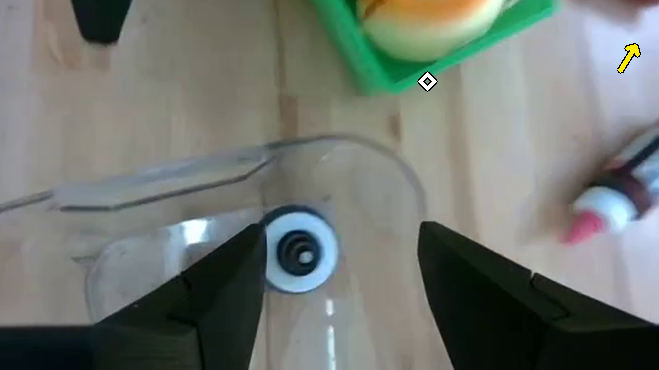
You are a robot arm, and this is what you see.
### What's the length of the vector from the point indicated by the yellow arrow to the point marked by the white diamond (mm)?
about 160 mm

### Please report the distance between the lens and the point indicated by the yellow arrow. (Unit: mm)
about 289 mm

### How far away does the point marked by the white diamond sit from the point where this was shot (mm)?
about 261 mm

